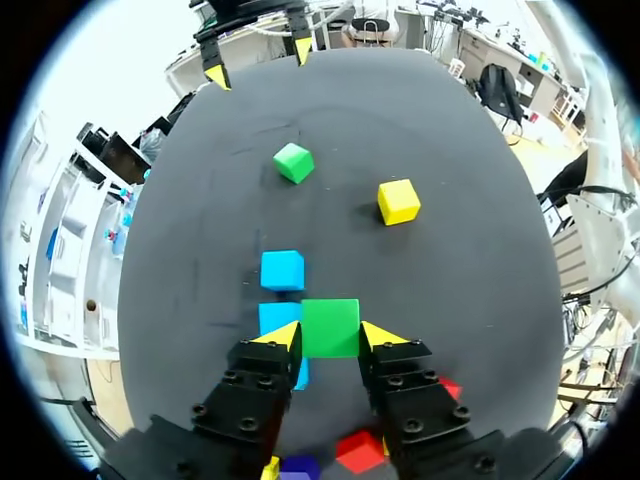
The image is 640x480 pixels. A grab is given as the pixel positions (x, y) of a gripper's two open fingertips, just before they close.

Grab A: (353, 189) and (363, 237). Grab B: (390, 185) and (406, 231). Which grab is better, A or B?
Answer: B

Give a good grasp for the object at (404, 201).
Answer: [[366, 210], [425, 210]]

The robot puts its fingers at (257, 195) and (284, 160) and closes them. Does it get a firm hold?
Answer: No

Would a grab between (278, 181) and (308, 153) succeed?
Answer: Yes

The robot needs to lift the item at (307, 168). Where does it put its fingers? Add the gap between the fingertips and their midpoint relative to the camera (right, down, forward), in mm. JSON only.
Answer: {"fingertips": [[277, 183], [312, 153]], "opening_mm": 55, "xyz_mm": [-40, -89, 231]}

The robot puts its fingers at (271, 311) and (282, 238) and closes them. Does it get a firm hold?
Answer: Yes

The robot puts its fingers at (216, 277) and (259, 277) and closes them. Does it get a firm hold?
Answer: No

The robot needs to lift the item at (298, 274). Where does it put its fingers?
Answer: [[264, 311], [305, 235]]

